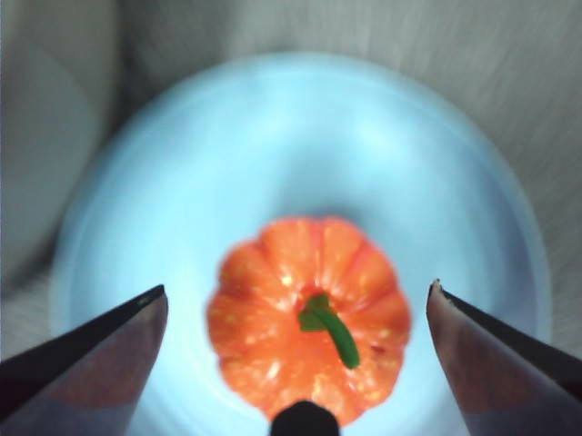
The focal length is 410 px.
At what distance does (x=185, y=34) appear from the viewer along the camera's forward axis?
21.7 centimetres

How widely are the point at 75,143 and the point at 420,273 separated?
15.9 centimetres

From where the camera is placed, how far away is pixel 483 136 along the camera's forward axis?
7.98 inches

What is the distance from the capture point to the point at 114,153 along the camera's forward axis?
185 mm

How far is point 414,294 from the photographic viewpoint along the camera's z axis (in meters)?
0.192

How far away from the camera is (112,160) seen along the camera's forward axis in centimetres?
18.3

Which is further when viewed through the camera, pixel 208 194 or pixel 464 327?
pixel 208 194

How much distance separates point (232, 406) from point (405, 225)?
11.7 centimetres

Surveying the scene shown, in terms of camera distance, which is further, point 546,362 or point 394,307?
point 394,307

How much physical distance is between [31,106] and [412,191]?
156 millimetres

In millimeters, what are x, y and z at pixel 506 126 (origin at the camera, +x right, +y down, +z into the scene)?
(103, -44, 203)

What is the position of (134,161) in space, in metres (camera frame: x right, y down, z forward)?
(-0.075, -0.026, 0.188)

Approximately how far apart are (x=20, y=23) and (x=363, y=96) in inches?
5.15

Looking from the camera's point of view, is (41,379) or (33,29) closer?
(41,379)

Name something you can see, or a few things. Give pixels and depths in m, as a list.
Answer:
- orange-red pumpkin [309, 331]: 0.139 m
- blue plate [300, 136]: 0.201 m

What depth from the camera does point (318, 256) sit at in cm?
14.1

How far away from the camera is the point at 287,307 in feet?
0.458

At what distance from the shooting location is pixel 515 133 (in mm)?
202
